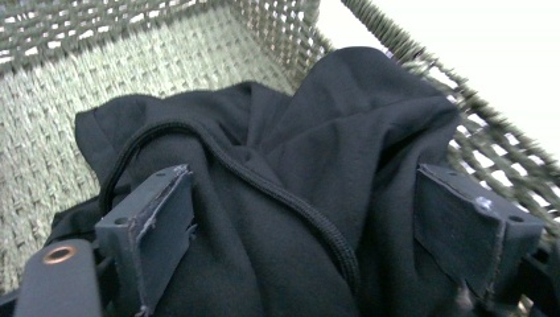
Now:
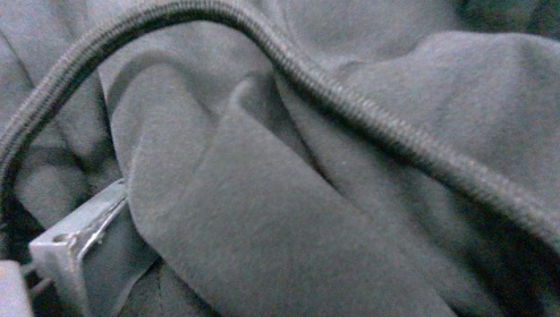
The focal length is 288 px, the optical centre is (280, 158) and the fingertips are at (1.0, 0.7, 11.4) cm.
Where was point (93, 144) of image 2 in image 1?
[162, 189]
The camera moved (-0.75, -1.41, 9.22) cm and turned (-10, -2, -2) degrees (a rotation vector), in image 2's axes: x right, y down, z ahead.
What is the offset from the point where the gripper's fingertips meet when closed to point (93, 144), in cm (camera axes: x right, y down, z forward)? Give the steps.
In image 1: (162, 189)
Lens distortion: small
With the camera's turn undone = (162, 189) rotated by (10, 2, 2) degrees = (174, 135)
Disparity in x = 174 - 93 = 81 px
Pixels from centre = 174 - 280 = -106 px
Depth = (focal length × move right - pixels from centre × move ahead) / disparity = (288 × (-0.75) - (-106) × 9.22) / 81 = (-216 - (-977.32)) / 81 = 761.32 / 81 = 9.4 cm
Right of the camera = (x - centre x) × depth / focal length = (93 - 280) × 9.4 / 288 = -6.1 cm
Down from the camera = (y - centre y) × depth / focal length = (144 - 158) × 9.4 / 288 = -0.5 cm
From the fingertips = (right, down, depth) - fingertips = (-6.1, -0.5, 9.4) - (1.0, 0.7, 11.4) = (-7.1, -1.2, -2.0) cm
Is that point where the fingertips would close? no
